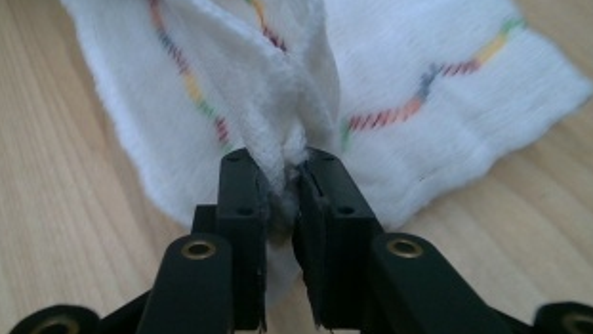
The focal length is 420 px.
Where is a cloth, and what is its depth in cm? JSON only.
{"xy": [281, 37], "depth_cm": 9.5}
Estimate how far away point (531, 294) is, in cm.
11.7
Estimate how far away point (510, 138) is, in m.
0.12
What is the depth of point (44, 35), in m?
0.16
